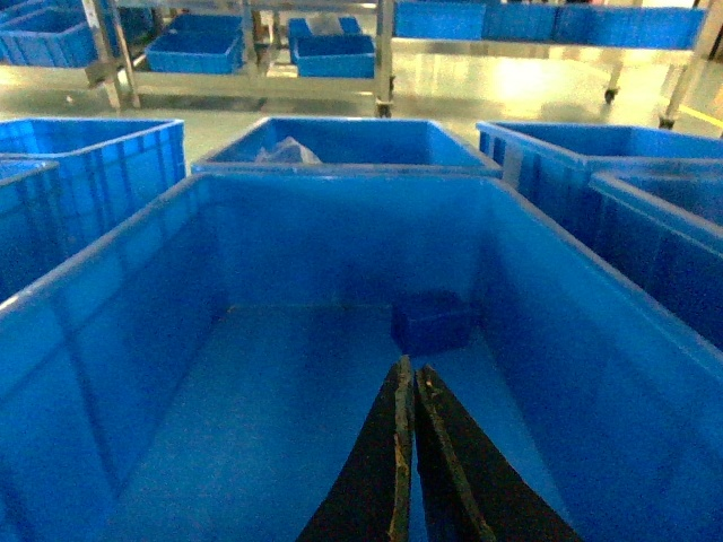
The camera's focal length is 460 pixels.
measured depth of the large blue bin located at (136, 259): 12 inches.
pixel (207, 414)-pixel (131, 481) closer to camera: Pixel (131, 481).
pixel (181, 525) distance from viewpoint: 11 inches.
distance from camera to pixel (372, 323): 20 inches.
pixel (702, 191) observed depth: 20 inches.
